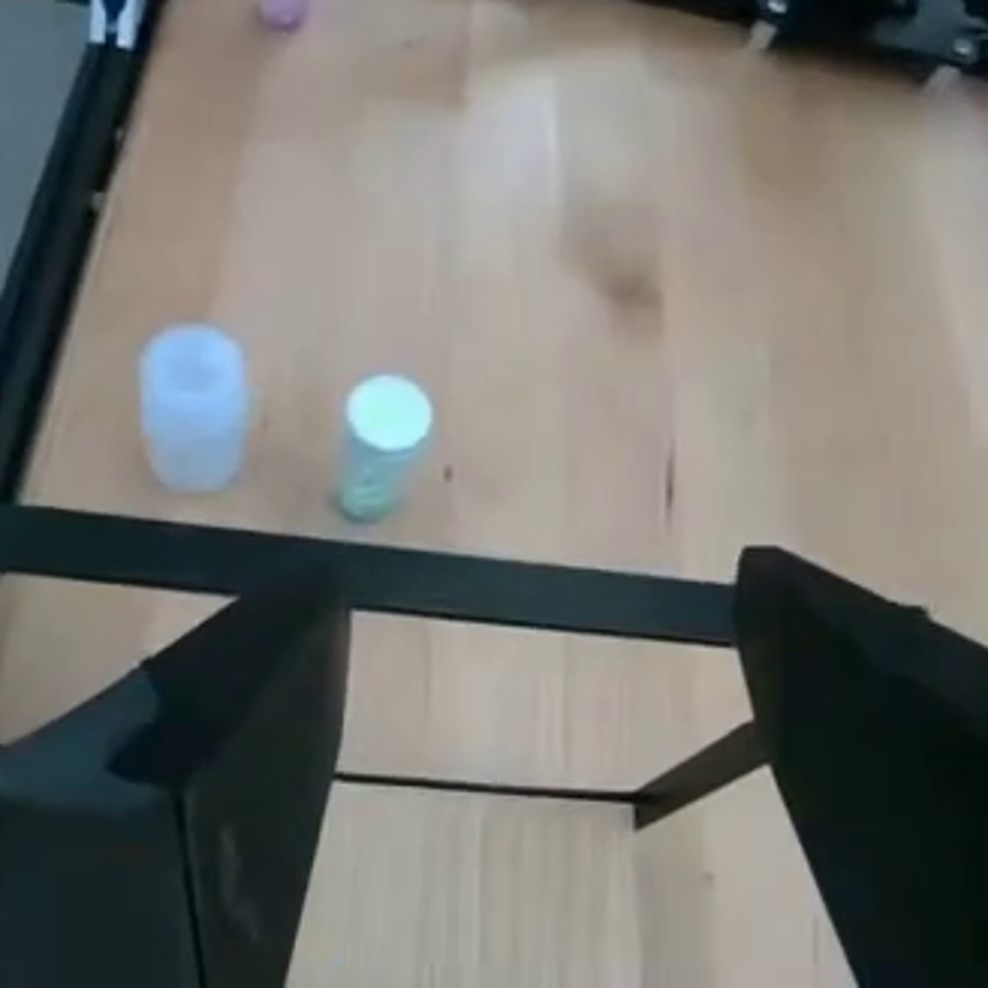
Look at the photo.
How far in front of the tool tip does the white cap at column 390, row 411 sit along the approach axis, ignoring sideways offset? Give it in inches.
Approximately 8 in.
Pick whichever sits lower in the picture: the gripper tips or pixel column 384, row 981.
Pixel column 384, row 981.
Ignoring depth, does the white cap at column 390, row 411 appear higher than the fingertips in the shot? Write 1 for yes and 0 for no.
1.
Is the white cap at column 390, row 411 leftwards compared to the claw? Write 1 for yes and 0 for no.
1
